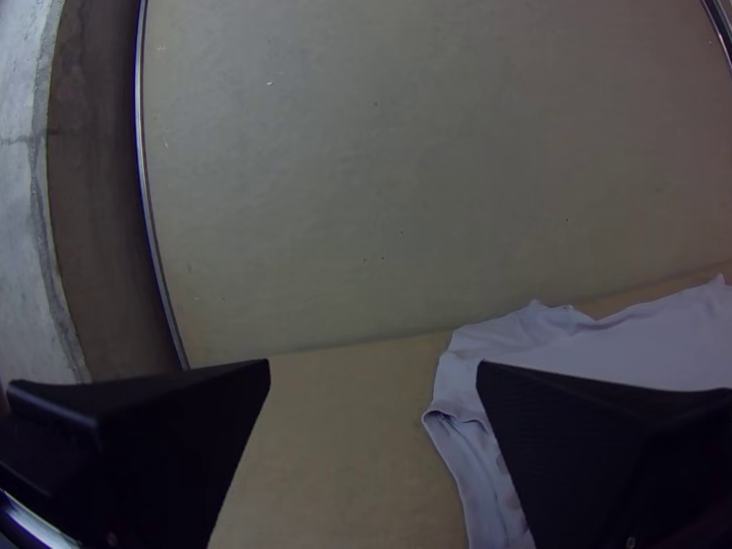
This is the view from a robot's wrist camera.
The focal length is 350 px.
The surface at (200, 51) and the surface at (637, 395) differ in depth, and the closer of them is the surface at (637, 395).
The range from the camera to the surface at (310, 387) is 434 mm.
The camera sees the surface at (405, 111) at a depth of 528 mm.
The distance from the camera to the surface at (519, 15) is 477 mm.
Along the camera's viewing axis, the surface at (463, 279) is 571 mm out.
